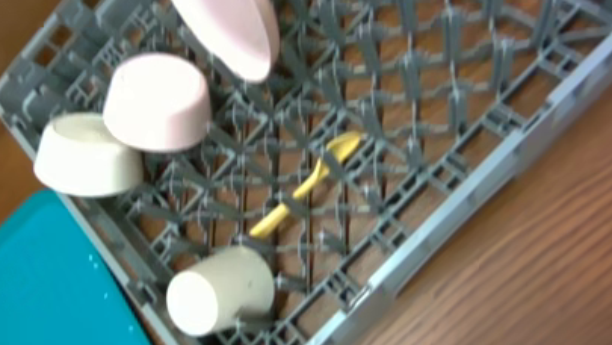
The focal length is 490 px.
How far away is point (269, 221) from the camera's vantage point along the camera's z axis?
484 millimetres

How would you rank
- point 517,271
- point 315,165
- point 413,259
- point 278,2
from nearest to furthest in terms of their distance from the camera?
point 413,259, point 517,271, point 315,165, point 278,2

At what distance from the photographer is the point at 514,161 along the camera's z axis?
16.62 inches

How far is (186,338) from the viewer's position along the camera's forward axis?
0.44 m

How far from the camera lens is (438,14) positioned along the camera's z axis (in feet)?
1.70

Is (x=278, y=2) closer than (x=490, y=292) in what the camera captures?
No

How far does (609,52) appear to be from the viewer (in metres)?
0.39

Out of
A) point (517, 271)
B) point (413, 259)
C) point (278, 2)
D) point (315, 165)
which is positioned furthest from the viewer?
point (278, 2)

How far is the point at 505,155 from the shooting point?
1.282 ft

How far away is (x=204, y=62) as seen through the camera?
0.59m

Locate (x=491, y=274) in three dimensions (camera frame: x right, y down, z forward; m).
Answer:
(0.162, 0.091, 0.456)

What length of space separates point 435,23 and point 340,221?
0.22 m

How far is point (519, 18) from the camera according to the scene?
498 millimetres

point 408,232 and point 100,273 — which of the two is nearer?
point 408,232

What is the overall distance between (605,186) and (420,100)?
0.17 m

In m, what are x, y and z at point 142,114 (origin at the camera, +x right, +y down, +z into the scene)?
(-0.163, -0.058, 0.475)

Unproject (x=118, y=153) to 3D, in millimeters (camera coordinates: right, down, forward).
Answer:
(-193, -20, 485)

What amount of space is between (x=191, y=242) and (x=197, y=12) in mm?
250

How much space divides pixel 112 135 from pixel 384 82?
11.38 inches

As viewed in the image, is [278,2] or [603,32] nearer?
[603,32]

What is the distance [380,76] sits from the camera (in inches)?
20.54

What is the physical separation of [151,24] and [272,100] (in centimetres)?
21.0

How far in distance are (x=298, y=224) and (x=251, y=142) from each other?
0.352 ft
